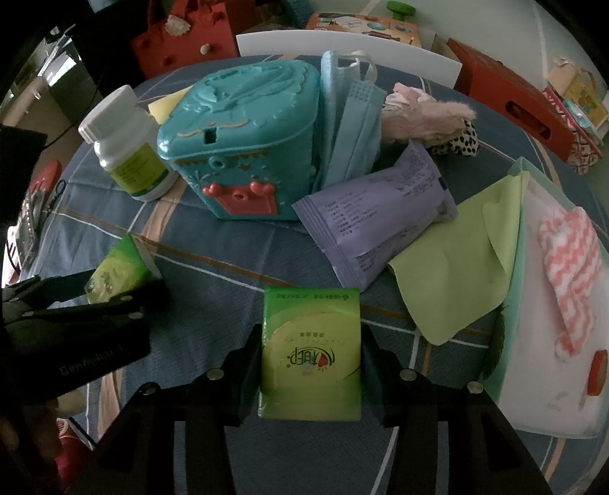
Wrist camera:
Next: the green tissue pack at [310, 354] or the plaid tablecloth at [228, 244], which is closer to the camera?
green tissue pack
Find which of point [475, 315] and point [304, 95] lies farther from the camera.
point [475, 315]
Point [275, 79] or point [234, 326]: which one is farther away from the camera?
point [234, 326]
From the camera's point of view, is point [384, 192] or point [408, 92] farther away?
point [408, 92]
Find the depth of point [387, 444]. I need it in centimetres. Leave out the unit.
10.8
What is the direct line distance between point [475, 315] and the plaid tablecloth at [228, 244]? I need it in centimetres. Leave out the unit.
17.7
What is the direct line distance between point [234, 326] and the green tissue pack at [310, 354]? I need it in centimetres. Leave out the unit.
6.0
